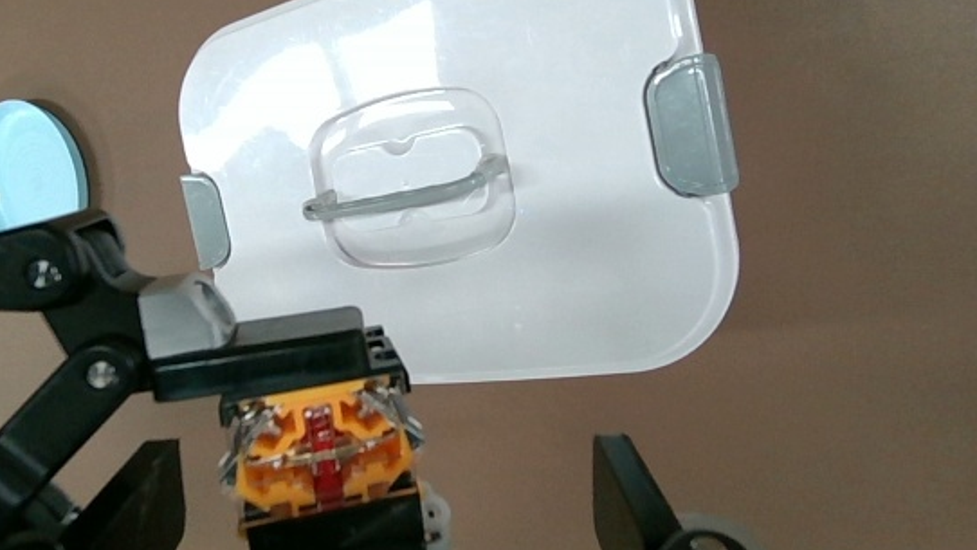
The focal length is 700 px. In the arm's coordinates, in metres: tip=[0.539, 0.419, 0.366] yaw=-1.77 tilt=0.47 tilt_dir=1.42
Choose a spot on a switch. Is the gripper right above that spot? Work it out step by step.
Switch: at (316, 457)
Where the gripper would land: (387, 449)
Error right in the picture ≈ -0.012 m
Error up in the picture ≈ 0.002 m
Picture right, in the arm's axes = (cos(yaw), sin(yaw)) = (cos(-1.77), sin(-1.77)) = (-0.198, -0.980)
Picture up, in the arm's axes = (-sin(yaw), cos(yaw)) = (0.980, -0.198)
Move = error right × picture right + error up × picture up = -0.012 × (-0.198, -0.980) + 0.002 × (0.980, -0.198) = (0.004, 0.011) m
Target = tip + move = (0.539, 0.419) + (0.004, 0.011) = (0.543, 0.430) m
Length of the move = √(0.004² + 0.011²) = 0.012 m
Lined up (within 0.02 m)? 0.012 < 0.02, so yes
